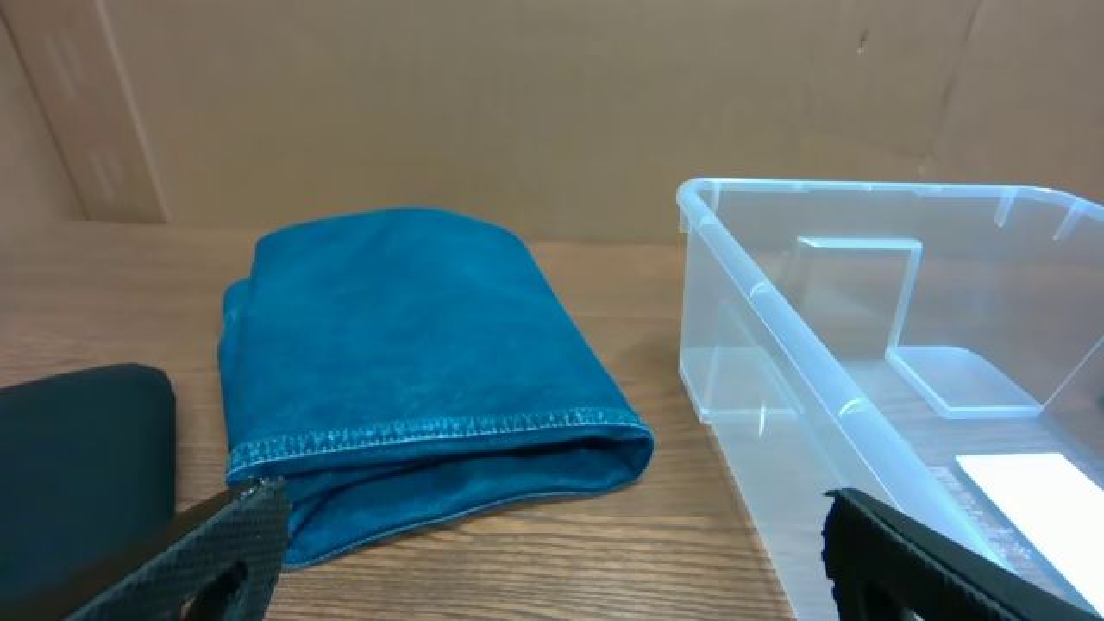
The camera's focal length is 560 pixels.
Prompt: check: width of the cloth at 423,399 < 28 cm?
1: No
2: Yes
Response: 2

